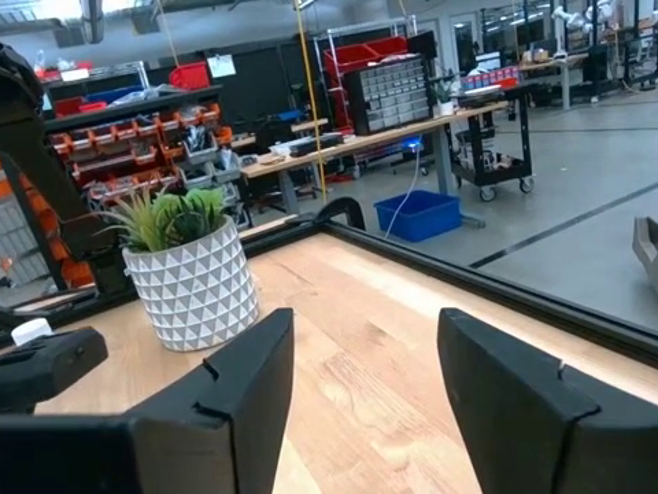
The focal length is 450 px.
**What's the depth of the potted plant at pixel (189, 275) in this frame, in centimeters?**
approx. 46.7 cm

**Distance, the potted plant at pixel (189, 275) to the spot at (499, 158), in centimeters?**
approx. 316.0 cm

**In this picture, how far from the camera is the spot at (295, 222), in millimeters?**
approx. 829 mm

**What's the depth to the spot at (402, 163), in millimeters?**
approx. 4473 mm

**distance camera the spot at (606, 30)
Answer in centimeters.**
approx. 457.7 cm

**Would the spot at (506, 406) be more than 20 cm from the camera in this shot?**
no

